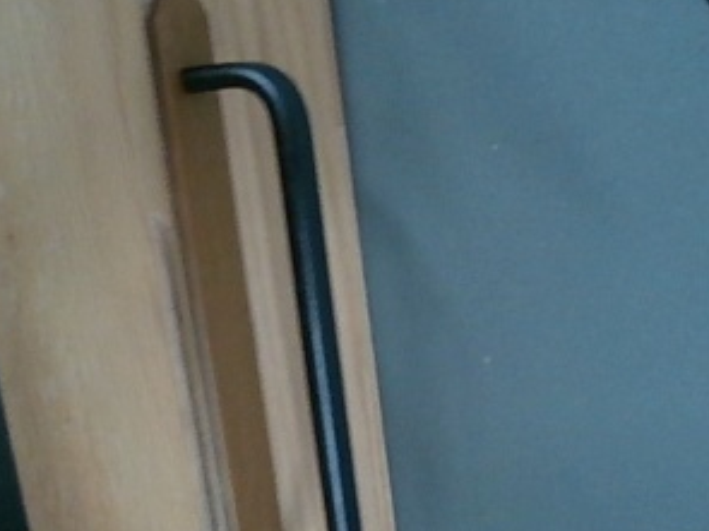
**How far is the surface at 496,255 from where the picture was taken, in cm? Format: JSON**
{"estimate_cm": 37.8}

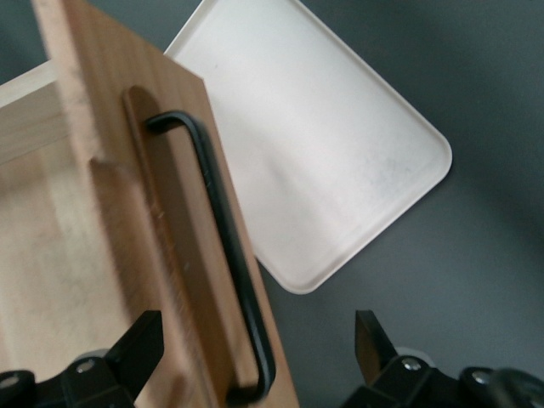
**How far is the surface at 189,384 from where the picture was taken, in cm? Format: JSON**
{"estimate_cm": 17.5}

